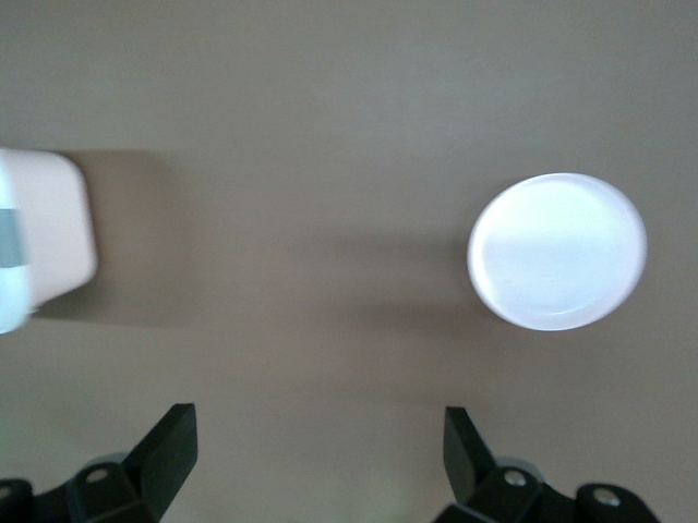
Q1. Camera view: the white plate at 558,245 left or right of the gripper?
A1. right

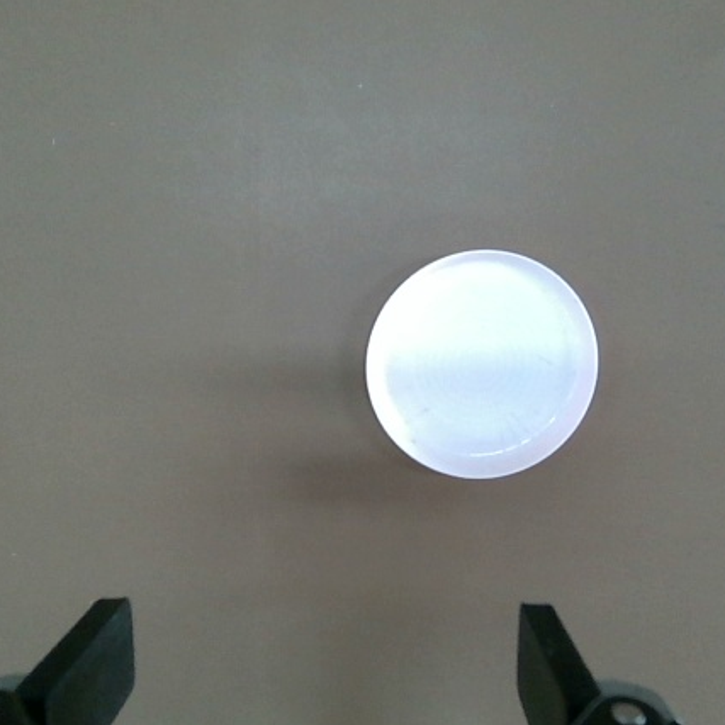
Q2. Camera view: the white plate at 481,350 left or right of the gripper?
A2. right

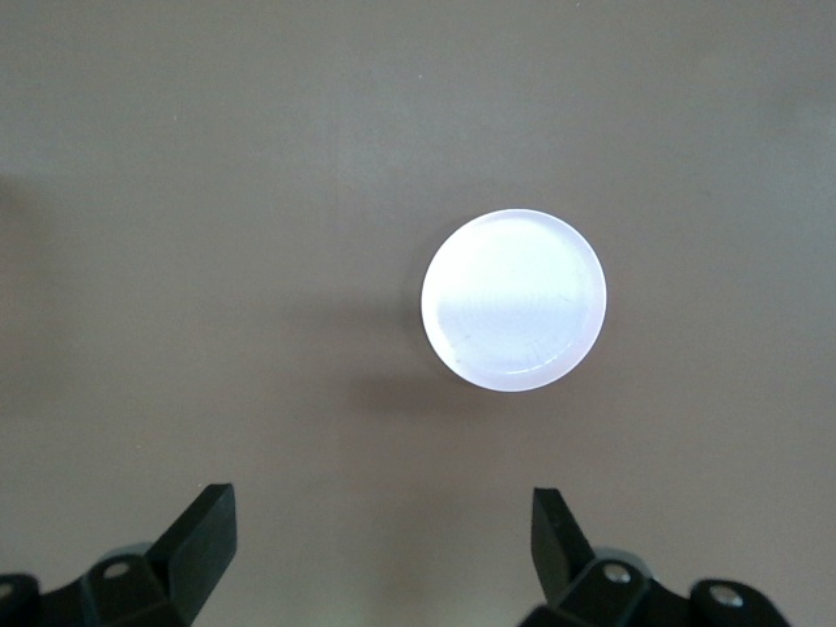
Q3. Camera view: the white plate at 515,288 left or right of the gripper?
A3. right

